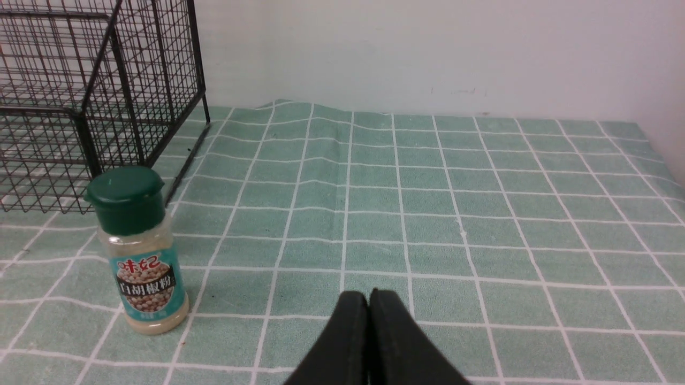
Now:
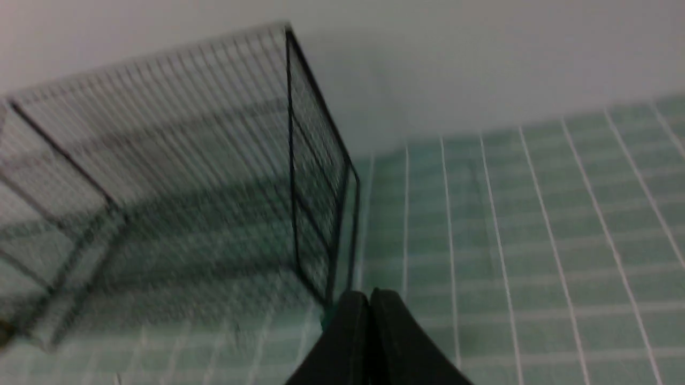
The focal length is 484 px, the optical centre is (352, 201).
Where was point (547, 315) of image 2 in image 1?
[380, 274]
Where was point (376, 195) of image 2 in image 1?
[223, 141]
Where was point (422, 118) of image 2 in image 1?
[295, 73]
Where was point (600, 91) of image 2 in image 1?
[474, 93]
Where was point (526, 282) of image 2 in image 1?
[365, 240]
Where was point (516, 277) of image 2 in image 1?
[356, 235]
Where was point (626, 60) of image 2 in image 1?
[503, 65]
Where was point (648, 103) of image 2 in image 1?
[513, 119]
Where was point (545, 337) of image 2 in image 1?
hidden
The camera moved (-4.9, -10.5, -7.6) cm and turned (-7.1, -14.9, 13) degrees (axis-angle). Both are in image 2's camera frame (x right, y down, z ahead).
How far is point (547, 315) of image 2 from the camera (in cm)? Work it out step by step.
Match in image 1: (380, 274)
Lens distortion: small
With the camera's turn undone = (380, 274) rotated by (7.1, 14.9, -13) degrees = (519, 193)
Disparity in y = 193 - 315 = -122 px
Pixels from centre = 193 - 201 = -8 px
Depth = (focal length * move down - pixels from centre * move ahead) / disparity = (484 * (-10.5) - (-8) * (-7.6)) / (-122) = (-5082 - 60.8) / (-122) = -5142.8 / (-122) = 42.2 cm
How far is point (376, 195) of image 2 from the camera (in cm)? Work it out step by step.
Match in image 1: (223, 141)
Lens distortion: small
With the camera's turn undone = (223, 141) rotated by (7.1, 14.9, -13) degrees = (333, 99)
Disparity in y = 99 - 195 = -96 px
Pixels from centre = 99 - 201 = -102 px
Depth = (focal length * move down - pixels from centre * move ahead) / disparity = (484 * (-10.5) - (-102) * (-7.6)) / (-96) = (-5082 - 775.2) / (-96) = -5857.2 / (-96) = 61.0 cm
